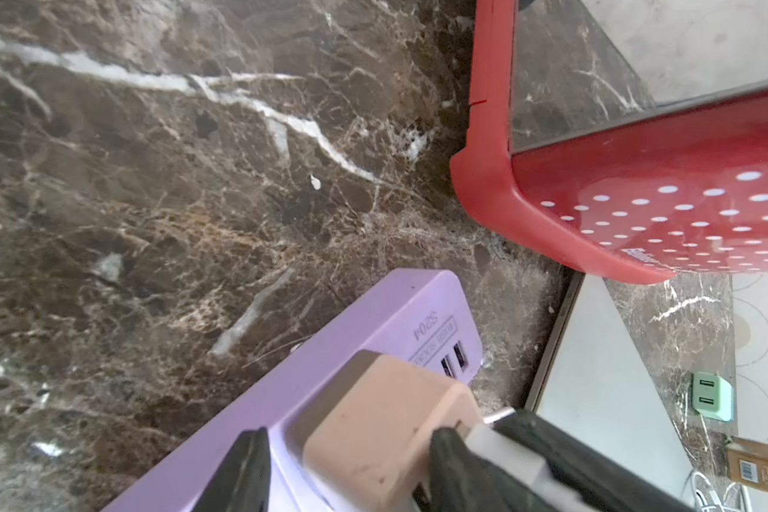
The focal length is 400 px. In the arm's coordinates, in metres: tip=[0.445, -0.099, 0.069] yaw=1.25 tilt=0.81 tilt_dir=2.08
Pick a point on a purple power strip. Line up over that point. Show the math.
Purple power strip: pixel (410, 321)
Spot straight below the gripper: (344, 451)
Gap right in the image ~ 0.058 m
Gap up in the image ~ 0.020 m
Image right, in the arm's axes = (cos(yaw), sin(yaw)) = (cos(1.25), sin(1.25)) = (0.315, 0.949)
Image up, in the arm's axes = (-sin(yaw), cos(yaw)) = (-0.949, 0.315)
Move = gap right * image right + gap up * image up = 0.058 * (0.315, 0.949) + 0.020 * (-0.949, 0.315) = (-0.001, 0.061) m
Target = tip + move = (0.445, -0.099) + (-0.001, 0.061) = (0.444, -0.038) m
Length of the move = sqrt((-0.001)**2 + 0.061**2) = 0.061 m
Lined up before moving (within 0.02 m)? 0.061 >= 0.02, so no
